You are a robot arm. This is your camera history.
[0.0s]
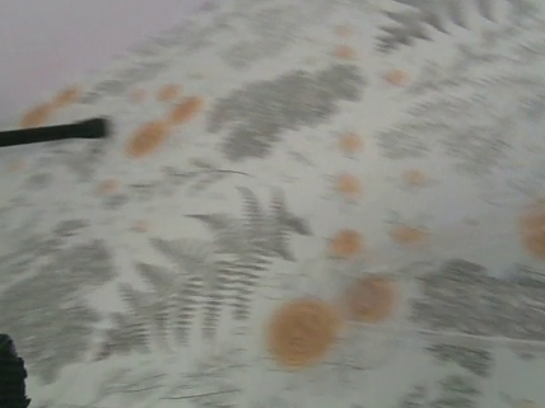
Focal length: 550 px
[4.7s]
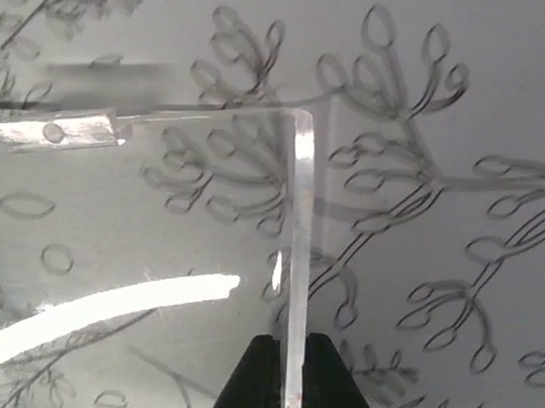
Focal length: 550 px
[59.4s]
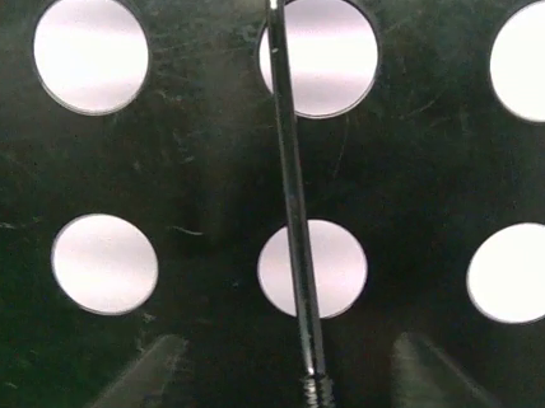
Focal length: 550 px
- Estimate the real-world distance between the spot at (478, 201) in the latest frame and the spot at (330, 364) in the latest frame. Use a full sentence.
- The distance separating the spot at (478, 201) in the latest frame and the spot at (330, 364) in the latest frame is roughly 4.6 cm.
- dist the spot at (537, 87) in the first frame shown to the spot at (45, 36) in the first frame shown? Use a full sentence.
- The distance separating the spot at (537, 87) in the first frame shown and the spot at (45, 36) in the first frame shown is roughly 45.7 cm.
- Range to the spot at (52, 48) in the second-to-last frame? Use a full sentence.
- The image puts the spot at (52, 48) in the second-to-last frame at a depth of 9.1 cm.
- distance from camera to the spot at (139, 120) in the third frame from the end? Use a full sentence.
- The z-distance from the camera to the spot at (139, 120) in the third frame from the end is 48.5 cm.
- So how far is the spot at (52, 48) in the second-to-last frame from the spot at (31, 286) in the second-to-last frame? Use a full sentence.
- The straight-line distance between the spot at (52, 48) in the second-to-last frame and the spot at (31, 286) in the second-to-last frame is 4.6 cm.
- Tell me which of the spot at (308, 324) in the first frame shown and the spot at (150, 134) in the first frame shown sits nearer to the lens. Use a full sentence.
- For the spot at (308, 324) in the first frame shown versus the spot at (150, 134) in the first frame shown, closer to the camera is the spot at (308, 324) in the first frame shown.
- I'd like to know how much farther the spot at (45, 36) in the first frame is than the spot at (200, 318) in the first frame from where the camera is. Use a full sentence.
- Along the viewing axis, the spot at (45, 36) in the first frame lies beyond the spot at (200, 318) in the first frame by 21.1 cm.
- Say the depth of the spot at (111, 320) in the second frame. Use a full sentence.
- The spot at (111, 320) in the second frame lies at roughly 10.5 cm from the camera.
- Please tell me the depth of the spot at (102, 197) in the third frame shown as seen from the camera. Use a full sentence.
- The estimated depth of the spot at (102, 197) in the third frame shown from the camera is 11.1 cm.
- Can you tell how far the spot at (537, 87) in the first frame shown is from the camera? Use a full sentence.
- From the lens, the spot at (537, 87) in the first frame shown is about 32.4 cm away.
